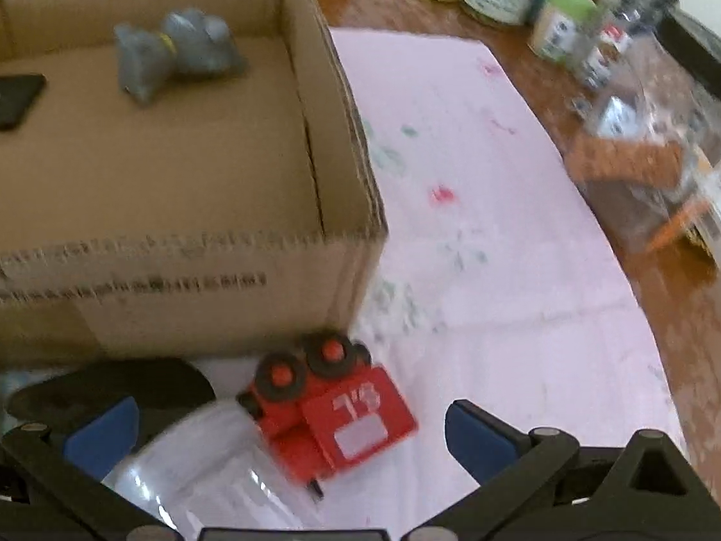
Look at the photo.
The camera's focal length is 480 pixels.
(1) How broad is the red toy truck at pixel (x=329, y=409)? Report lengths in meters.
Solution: approx. 0.048 meters
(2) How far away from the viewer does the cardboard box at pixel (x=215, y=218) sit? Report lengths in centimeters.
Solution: approx. 21.5 centimeters
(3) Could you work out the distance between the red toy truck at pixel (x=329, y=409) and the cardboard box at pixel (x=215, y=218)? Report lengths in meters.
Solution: approx. 0.103 meters
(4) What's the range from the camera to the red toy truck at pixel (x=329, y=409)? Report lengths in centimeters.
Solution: approx. 16.0 centimeters
